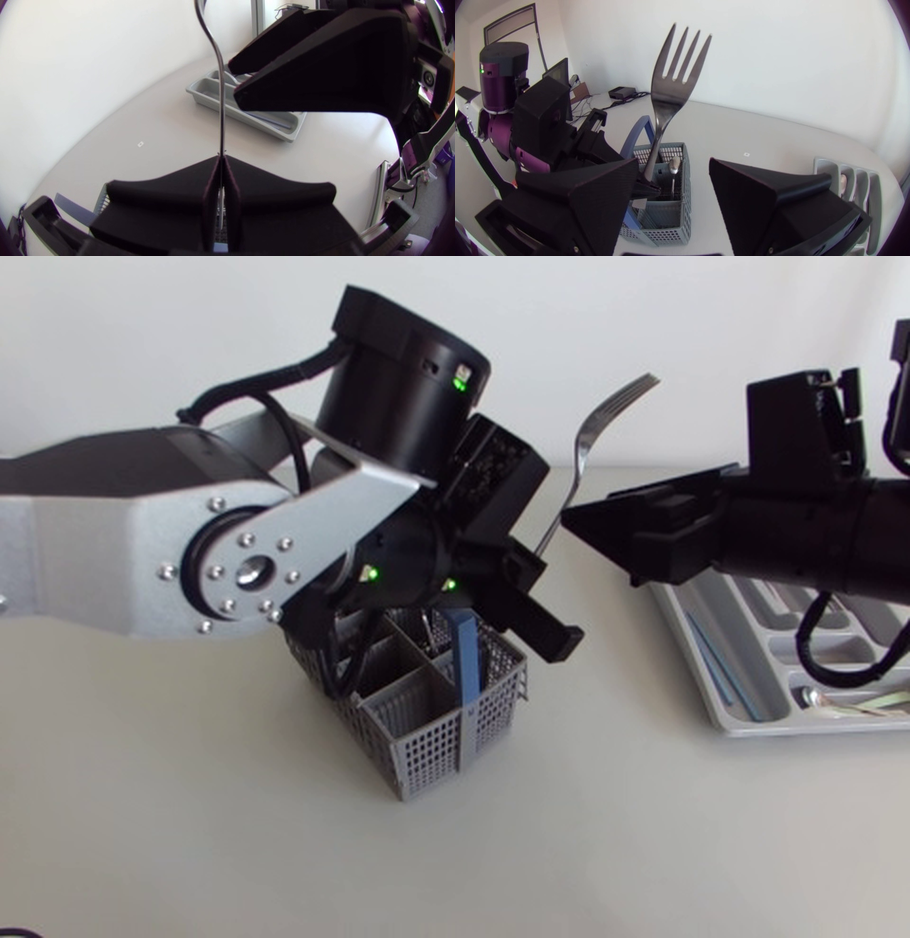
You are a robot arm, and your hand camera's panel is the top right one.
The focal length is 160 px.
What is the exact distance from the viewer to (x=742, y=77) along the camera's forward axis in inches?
25.19

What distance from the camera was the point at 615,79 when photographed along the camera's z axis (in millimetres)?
1377

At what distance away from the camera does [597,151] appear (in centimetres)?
13.1

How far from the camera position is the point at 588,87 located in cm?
204.0

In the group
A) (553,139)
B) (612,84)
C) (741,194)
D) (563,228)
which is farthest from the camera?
(612,84)

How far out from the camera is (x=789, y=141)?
46.2cm

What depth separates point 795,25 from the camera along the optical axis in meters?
0.384

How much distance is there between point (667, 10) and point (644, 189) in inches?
33.12

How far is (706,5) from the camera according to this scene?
1.850 ft

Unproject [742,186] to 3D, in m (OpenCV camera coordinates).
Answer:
(0.033, 0.032, 0.070)

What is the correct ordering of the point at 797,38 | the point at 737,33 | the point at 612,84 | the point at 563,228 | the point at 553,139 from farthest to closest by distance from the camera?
the point at 612,84, the point at 737,33, the point at 797,38, the point at 553,139, the point at 563,228

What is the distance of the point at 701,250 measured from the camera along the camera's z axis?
0.247 metres

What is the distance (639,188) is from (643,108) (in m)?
0.809

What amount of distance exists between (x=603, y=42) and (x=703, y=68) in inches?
39.92

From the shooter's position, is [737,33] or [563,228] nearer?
[563,228]

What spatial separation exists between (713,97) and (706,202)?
1.812ft

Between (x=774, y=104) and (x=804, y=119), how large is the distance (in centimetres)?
15.1

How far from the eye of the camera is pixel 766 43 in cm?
49.8

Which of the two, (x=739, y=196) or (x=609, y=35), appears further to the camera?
(x=609, y=35)

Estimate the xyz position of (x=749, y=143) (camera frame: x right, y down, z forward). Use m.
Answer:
(0.252, 0.080, 0.510)

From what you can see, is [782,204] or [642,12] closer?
[782,204]

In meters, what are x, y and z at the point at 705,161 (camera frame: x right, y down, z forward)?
(0.091, 0.127, 0.482)

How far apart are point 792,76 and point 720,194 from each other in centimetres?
61.0
